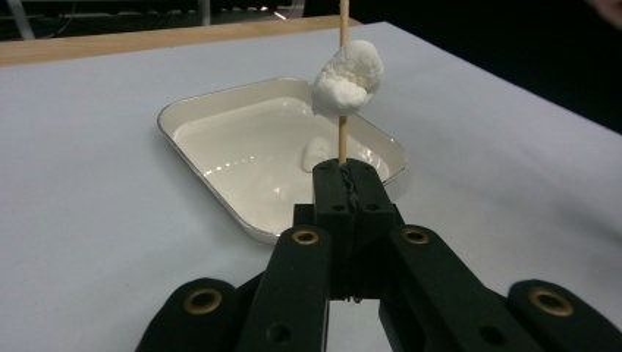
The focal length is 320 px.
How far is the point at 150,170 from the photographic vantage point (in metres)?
0.215

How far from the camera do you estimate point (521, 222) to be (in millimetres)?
250

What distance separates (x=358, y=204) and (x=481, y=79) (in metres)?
0.474

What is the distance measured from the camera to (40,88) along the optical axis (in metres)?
0.256

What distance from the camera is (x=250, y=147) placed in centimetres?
24.9

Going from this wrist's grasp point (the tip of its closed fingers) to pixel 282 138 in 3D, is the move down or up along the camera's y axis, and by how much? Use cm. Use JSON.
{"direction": "up", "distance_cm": 3.9}

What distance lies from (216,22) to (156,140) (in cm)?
203.7

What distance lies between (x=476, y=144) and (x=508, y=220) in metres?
0.102

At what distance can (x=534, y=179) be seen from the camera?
0.299 metres

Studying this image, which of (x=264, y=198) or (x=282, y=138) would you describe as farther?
(x=282, y=138)

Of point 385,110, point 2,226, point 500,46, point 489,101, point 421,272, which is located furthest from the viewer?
point 500,46

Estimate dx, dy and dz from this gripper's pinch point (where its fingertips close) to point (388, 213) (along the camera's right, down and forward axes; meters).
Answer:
(0.009, 0.002, -0.035)

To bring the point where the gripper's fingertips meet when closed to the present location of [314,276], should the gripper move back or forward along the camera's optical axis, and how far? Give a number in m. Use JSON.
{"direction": "back", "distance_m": 0.053}

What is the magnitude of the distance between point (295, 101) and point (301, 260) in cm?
26.1

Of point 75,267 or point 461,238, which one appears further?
point 461,238

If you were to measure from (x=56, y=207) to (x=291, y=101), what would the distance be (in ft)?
0.660

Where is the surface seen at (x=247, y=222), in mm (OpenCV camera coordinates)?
(-37, 26, 183)

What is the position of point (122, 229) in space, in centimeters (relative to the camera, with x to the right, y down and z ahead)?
(-10.7, 3.0, 17.9)

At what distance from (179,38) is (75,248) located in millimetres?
331

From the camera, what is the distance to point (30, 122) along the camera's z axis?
0.226 metres

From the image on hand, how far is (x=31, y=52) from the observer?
0.326m

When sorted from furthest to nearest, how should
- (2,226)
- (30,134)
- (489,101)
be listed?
(489,101), (30,134), (2,226)

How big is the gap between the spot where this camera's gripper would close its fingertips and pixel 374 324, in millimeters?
92

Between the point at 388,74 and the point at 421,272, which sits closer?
the point at 421,272

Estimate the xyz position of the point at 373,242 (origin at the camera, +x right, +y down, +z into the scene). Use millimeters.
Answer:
(16, 17, 80)

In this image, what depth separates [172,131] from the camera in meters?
0.241

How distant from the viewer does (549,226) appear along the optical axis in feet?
0.829
